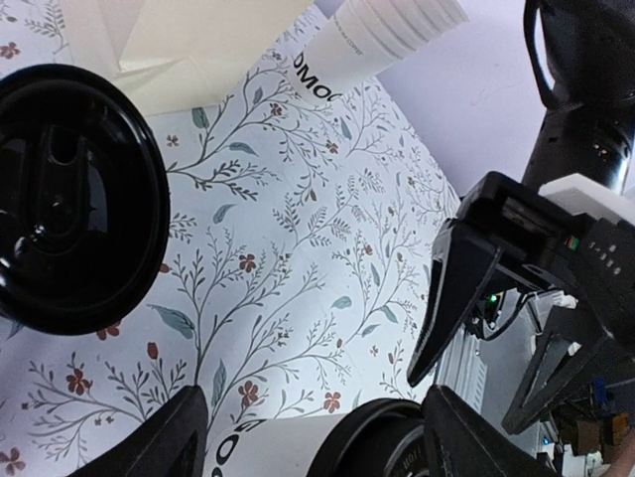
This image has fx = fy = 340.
<question>Find the distance between point <440, 15> and point <241, 321>. Give it in centimetres. Leave out the unit.</question>
<answer>29.4</answer>
<question>What is the Euclidean distance between point <568, 332> and point <377, 288> (centimetres)? Leave out the unit.</question>
<answer>19.8</answer>
<question>What is the depth value of point <262, 234> (centimetres)? Leave out the unit.</question>
<answer>24.9</answer>
<question>Hey, which is nearer the camera, point <252, 317> or point <377, 288>?</question>
<answer>point <252, 317></answer>
<question>Check if point <568, 332> is closer to camera than point <241, 321>. True or false?</question>
<answer>True.</answer>
<question>How far away does point <440, 15> sit from the point where this was shot (centimetres)? Leave out the unit.</question>
<answer>23.9</answer>
<question>does the camera sit more than 72cm from point <418, 179>
True or false?</question>
<answer>False.</answer>
